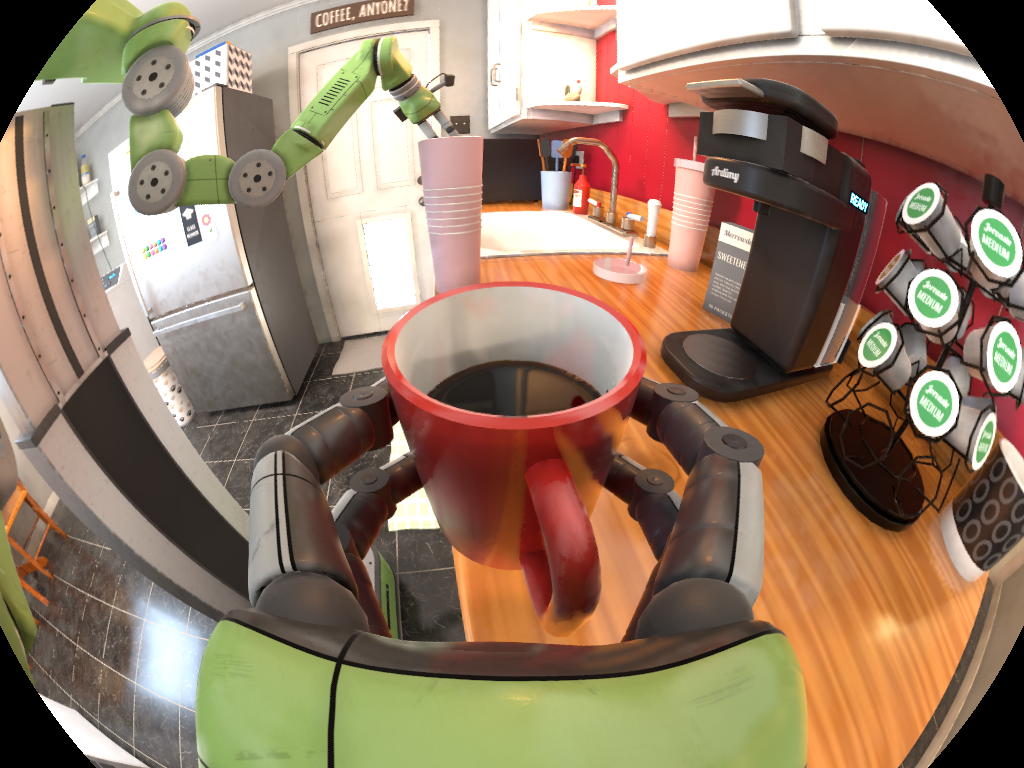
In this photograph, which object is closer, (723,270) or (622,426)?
(622,426)

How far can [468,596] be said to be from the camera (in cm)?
17.2

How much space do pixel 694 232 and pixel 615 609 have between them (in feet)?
2.30

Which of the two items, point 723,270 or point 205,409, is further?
point 205,409

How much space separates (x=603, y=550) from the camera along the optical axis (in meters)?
0.20

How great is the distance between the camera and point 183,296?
1.11m

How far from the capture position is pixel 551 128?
1.32 m

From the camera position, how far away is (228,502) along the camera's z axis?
557mm

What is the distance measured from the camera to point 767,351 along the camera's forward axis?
0.33 m

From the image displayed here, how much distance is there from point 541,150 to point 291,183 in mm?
1548

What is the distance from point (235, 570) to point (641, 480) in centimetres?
86.1

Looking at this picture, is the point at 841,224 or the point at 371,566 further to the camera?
the point at 371,566

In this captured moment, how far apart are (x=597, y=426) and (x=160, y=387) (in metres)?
2.44

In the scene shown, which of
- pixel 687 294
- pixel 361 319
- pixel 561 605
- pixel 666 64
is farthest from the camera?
pixel 361 319

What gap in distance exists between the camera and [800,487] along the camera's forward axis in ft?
0.70

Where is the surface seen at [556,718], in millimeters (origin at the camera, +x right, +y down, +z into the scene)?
(4, 29, 19)

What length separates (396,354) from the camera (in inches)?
3.83

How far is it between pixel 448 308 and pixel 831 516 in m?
0.34

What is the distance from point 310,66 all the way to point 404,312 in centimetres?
182.4

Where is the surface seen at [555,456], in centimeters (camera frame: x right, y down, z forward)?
(1.0, 1.7, 7.9)

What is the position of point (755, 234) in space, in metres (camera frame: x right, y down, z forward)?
(0.295, -0.181, 0.312)

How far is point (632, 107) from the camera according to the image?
0.82m

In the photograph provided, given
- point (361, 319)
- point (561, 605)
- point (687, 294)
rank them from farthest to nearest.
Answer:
point (361, 319)
point (687, 294)
point (561, 605)
